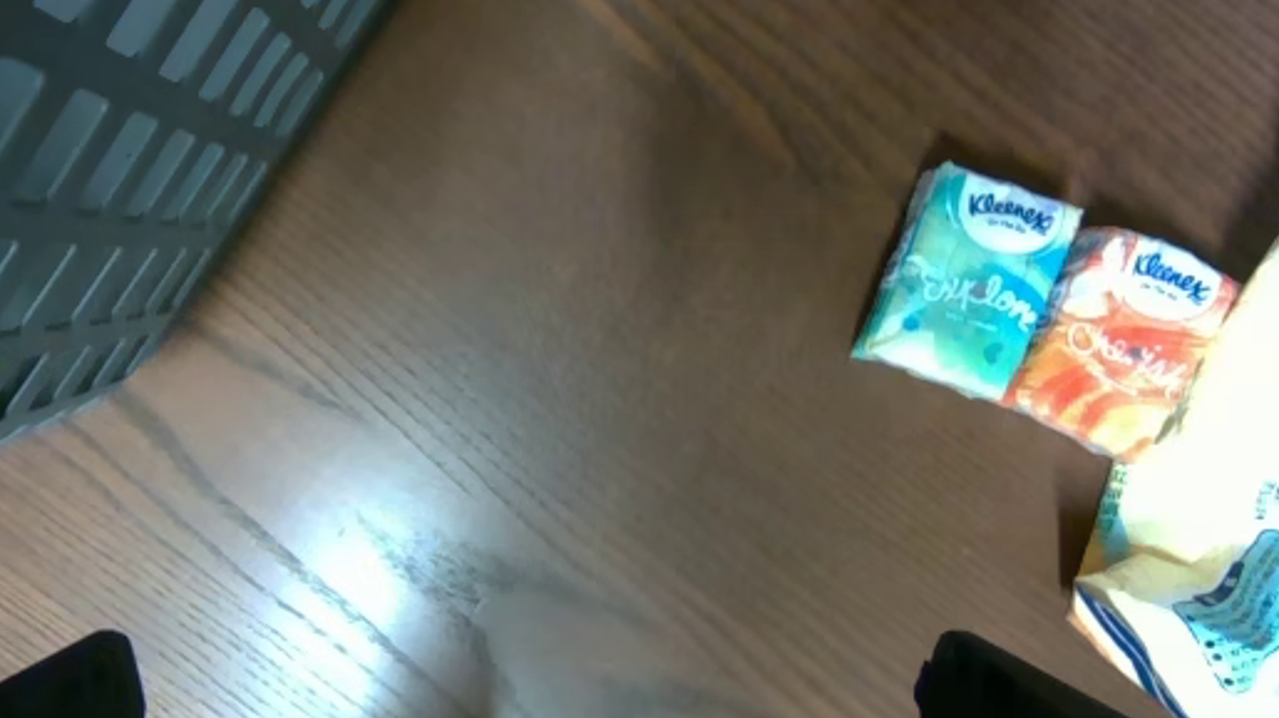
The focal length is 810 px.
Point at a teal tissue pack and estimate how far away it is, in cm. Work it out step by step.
Position in the image: (989, 234)
Edges: (933, 378), (1005, 184)
Apparent size = √((1005 - 933)² + (378 - 184)²) = 207 px
True size ≈ 7.2 cm
Depth = focal length · true size / apparent size = 810 · 7.2 / 207 = 28.2 cm
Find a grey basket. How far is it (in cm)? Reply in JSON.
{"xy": [16, 113], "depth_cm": 15.2}
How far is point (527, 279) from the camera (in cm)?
32.0
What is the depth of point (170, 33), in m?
0.181
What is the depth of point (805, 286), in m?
0.316
